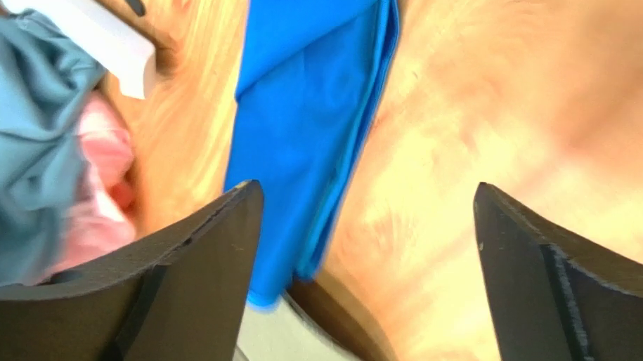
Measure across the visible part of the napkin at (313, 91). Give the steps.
Actual size ≈ 7.9 cm
Edges: (237, 80), (378, 102)
Apparent size = √((378 - 237)² + (102 - 80)²) = 143 px
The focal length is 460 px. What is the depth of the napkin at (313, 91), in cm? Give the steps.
Distance = focal length · actual size / apparent size = 460 · 7.9 / 143 = 25.4 cm
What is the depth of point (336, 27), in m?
0.213
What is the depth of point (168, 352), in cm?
8.0
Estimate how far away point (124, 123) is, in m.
0.388
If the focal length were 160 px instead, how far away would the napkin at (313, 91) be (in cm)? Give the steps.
Distance = focal length · actual size / apparent size = 160 · 7.9 / 143 = 8.8 cm
